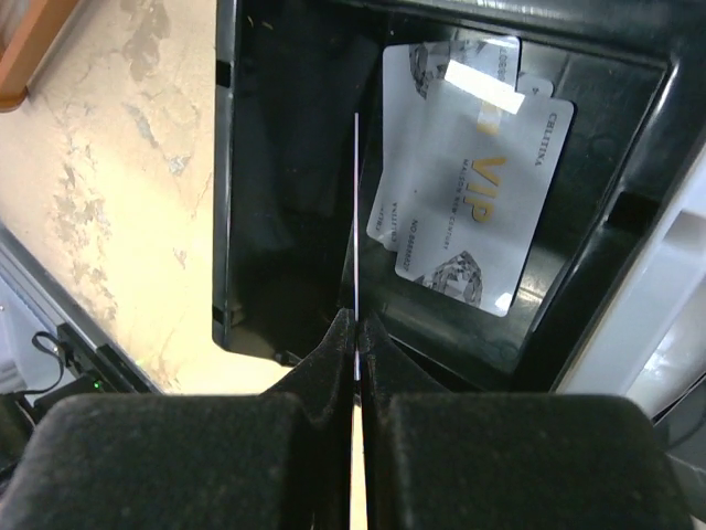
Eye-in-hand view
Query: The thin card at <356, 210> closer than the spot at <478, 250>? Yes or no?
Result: no
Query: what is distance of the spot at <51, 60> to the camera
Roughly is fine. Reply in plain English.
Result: The camera sees the spot at <51, 60> at a depth of 0.33 m.
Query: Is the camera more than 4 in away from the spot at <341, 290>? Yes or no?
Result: yes
